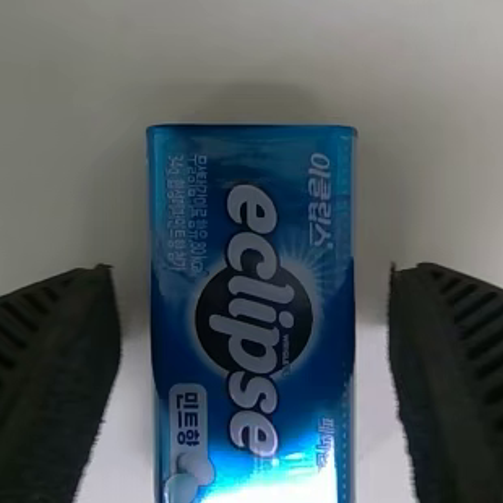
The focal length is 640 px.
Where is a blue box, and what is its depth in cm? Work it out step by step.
Location: (253, 312)
Opposite edges: (151, 328), (354, 328)
Apparent span = 354 − 151 = 203 px
Real span ≈ 3.4 cm
Depth = focal length × real span / apparent span = 640 × 3.4 / 203 = 10.7 cm
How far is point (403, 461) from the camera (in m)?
0.149
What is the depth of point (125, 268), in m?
0.140
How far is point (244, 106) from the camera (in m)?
0.139
